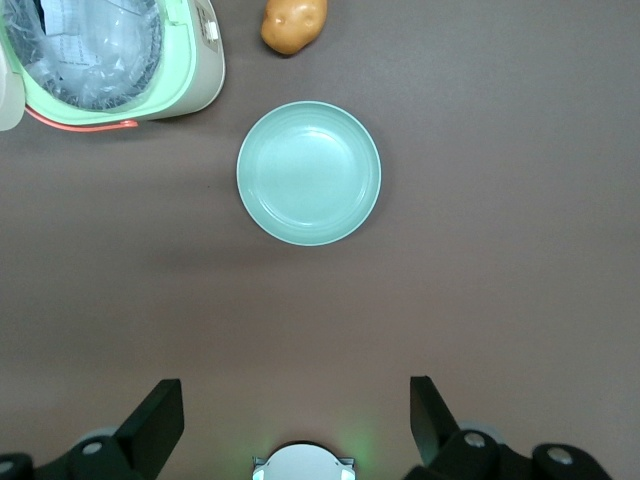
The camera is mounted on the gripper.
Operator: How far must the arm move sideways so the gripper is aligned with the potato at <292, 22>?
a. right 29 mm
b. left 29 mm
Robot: b
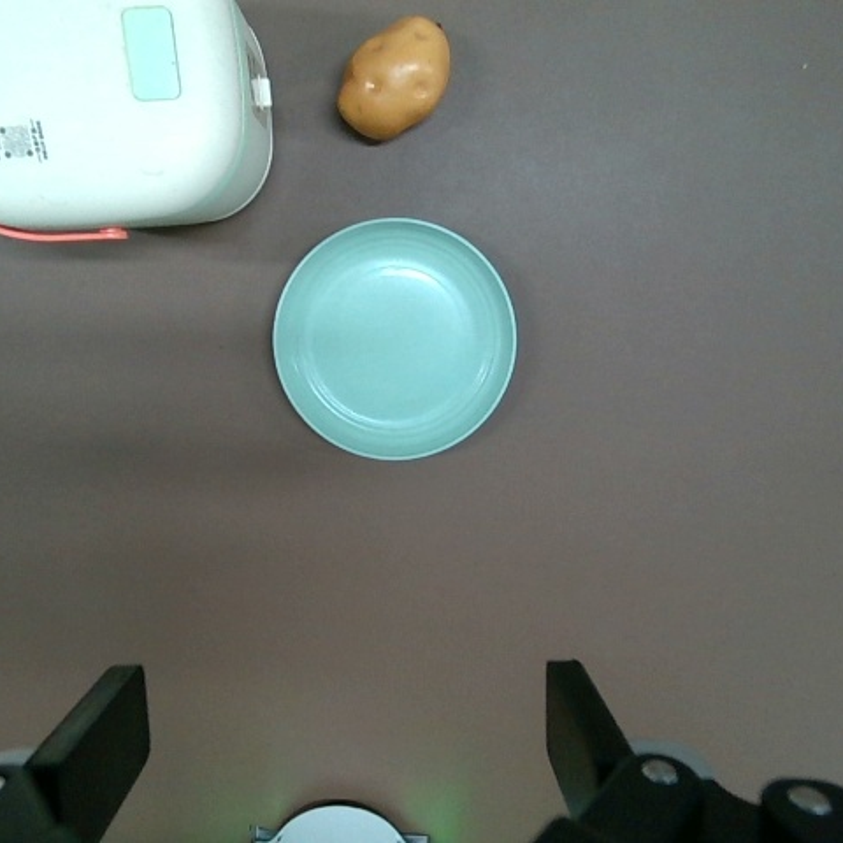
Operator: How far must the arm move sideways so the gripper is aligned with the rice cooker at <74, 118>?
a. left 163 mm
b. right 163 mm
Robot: a
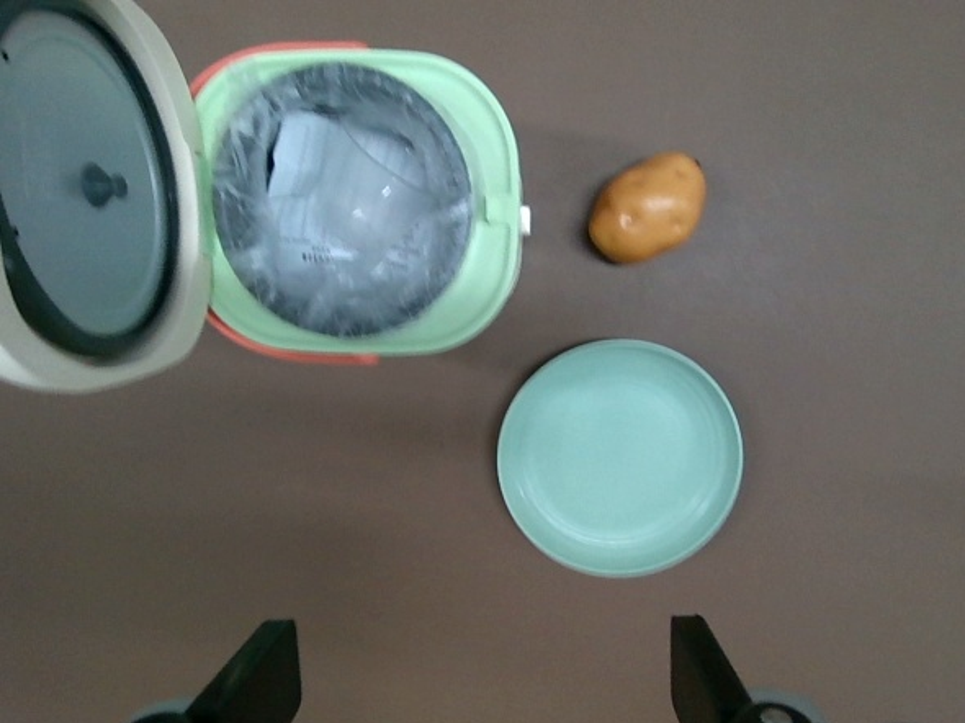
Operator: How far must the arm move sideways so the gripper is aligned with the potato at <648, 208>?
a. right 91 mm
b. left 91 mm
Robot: a
